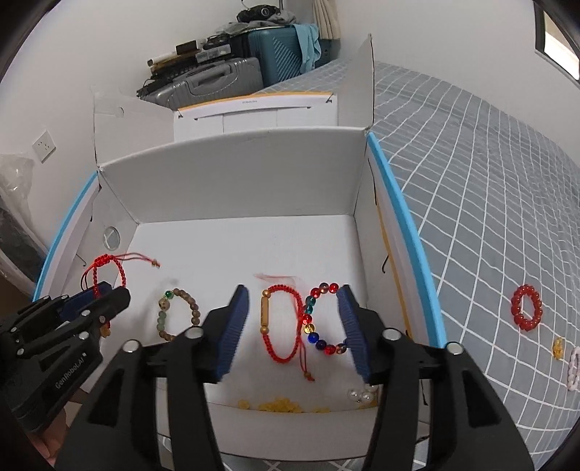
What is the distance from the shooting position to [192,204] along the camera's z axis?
0.859 ft

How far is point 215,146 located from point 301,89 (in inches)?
24.78

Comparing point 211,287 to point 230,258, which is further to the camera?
point 230,258

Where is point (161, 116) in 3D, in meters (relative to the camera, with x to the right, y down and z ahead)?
(-0.266, -0.237, 0.334)

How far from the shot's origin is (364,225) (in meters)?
0.222

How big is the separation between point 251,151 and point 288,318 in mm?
166

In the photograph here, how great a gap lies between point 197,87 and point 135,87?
0.306 m

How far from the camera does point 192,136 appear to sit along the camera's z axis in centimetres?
39.4

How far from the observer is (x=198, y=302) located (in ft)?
0.711

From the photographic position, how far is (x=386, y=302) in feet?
0.499

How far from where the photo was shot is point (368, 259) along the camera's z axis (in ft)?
0.694

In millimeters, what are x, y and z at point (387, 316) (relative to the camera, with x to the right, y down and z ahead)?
(68, 60, 149)

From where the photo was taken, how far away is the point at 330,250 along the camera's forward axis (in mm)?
247

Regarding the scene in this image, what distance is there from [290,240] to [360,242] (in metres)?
0.080

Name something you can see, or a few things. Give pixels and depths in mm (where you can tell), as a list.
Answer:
- box (232,180): 235 mm
- multicoloured bead bracelet (319,319)

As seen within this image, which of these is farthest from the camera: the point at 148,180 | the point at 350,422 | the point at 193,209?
the point at 193,209

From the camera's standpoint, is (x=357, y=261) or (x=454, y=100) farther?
(x=454, y=100)

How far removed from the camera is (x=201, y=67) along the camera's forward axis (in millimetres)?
584
